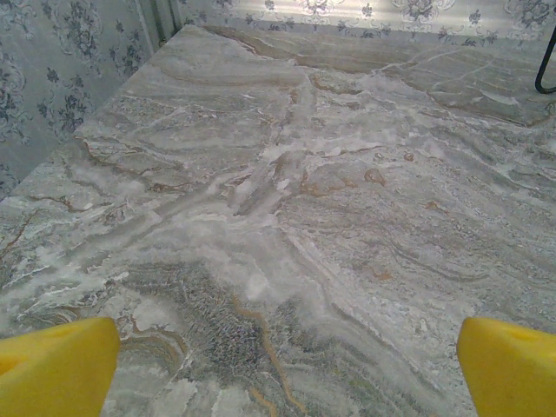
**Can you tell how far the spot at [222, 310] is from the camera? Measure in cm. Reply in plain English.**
16.9 cm or so.

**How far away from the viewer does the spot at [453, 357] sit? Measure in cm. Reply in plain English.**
It's about 15.1 cm away.

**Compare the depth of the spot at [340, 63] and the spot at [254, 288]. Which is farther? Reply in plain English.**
The spot at [340, 63] is the farther one.

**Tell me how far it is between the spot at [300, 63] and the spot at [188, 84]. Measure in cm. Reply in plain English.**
Somewhere around 11.0 cm.

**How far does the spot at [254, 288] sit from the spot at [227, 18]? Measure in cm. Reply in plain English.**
Just about 38.3 cm.

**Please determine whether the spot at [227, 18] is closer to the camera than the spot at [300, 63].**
No

